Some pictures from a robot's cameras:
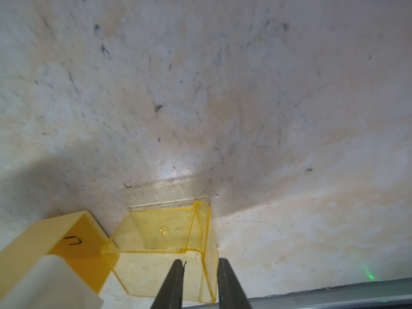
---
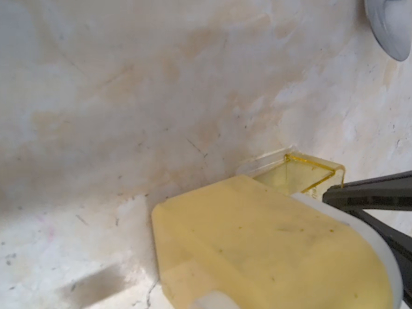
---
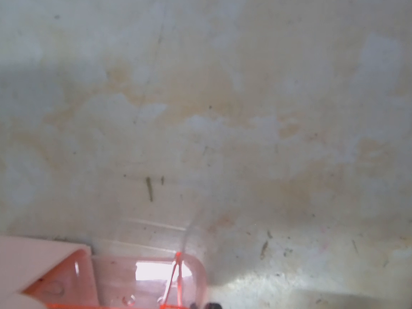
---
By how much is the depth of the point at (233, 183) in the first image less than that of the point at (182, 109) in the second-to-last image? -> 33 mm
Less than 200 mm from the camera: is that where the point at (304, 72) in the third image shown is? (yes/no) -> yes
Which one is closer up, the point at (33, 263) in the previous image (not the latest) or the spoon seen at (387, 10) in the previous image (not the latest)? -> the point at (33, 263) in the previous image (not the latest)
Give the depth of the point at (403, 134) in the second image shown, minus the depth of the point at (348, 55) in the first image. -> 186 mm
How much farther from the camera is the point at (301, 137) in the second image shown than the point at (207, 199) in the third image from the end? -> 75 mm
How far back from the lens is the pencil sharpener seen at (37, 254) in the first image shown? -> 90 mm
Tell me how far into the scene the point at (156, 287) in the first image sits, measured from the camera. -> 101 mm
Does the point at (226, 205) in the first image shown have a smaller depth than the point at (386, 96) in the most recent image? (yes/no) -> no
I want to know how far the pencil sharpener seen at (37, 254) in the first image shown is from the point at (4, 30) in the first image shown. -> 101 mm
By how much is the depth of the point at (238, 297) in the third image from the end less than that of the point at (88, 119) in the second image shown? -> 47 mm
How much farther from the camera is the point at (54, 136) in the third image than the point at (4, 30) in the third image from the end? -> 31 mm
